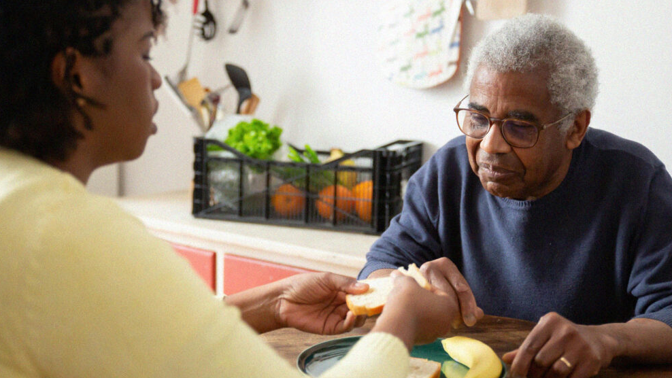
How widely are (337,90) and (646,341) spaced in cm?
176

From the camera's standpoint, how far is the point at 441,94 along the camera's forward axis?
256cm

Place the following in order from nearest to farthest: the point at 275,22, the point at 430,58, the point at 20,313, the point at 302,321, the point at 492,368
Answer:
the point at 20,313
the point at 492,368
the point at 302,321
the point at 430,58
the point at 275,22

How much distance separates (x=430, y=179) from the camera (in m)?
1.87

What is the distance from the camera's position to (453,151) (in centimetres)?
186

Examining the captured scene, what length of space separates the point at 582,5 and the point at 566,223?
89 cm

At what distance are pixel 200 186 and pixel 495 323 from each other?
136 centimetres

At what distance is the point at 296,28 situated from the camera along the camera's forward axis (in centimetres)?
292

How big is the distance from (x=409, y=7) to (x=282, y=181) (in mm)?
766

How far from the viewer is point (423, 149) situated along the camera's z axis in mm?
2612

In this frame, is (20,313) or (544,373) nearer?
(20,313)

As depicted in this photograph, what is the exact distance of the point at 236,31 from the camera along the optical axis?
3055 mm

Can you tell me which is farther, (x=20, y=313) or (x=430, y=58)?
(x=430, y=58)

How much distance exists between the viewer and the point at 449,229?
1.84 m

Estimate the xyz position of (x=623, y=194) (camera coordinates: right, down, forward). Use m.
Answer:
(0.65, 0.01, 1.62)

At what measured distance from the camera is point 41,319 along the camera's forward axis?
2.24 feet

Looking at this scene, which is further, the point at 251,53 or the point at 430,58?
the point at 251,53

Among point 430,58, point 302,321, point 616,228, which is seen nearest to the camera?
point 302,321

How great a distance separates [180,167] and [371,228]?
1.25 m

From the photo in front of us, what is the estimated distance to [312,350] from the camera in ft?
4.11

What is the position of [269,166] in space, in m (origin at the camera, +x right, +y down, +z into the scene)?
(-0.23, -0.08, 2.46)

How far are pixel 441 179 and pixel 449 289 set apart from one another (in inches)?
20.3

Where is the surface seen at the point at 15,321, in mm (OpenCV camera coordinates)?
(-310, 128, 683)
